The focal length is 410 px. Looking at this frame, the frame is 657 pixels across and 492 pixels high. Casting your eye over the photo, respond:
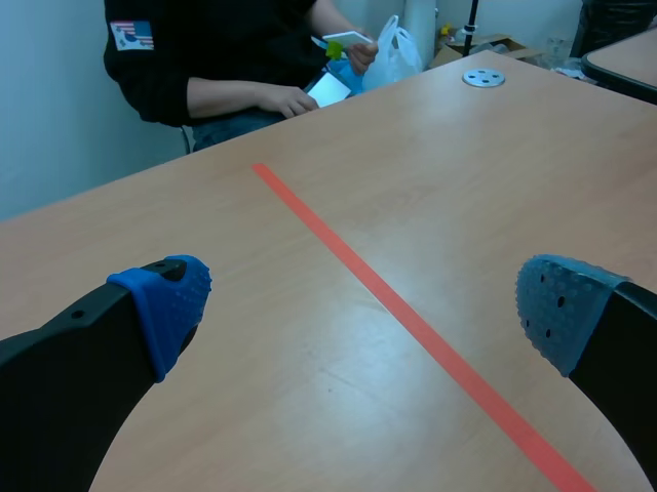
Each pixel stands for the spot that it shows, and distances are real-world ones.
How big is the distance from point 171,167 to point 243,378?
383mm

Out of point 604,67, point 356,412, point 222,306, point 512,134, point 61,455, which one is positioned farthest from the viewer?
point 604,67

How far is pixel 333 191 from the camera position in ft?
1.757

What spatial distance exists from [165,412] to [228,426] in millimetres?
57

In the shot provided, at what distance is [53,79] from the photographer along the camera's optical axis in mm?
821

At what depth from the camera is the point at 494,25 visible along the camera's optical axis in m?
2.406

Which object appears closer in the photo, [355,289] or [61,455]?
[61,455]

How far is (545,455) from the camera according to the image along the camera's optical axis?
29.5 cm

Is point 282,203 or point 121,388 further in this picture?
point 282,203

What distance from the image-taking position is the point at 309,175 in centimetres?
56.4

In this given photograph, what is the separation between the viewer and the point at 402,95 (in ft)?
2.373

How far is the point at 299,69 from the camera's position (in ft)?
3.028

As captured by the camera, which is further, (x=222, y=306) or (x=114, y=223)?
(x=114, y=223)

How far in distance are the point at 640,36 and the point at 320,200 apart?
79.6 centimetres

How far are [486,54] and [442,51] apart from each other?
1642mm

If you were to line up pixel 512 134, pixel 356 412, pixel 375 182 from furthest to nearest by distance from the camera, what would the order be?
pixel 512 134 > pixel 375 182 > pixel 356 412

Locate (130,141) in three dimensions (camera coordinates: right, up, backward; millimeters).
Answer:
(-504, 280, -1004)

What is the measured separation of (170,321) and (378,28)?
7.499 feet

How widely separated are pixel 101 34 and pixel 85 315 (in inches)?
39.70

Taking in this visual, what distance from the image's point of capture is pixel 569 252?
0.433 m

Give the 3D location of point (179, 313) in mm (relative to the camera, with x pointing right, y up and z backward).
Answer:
(-37, -15, -98)

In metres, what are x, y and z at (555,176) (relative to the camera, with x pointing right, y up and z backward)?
(0.295, 0.101, -0.527)

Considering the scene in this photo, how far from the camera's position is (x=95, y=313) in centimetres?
7.5
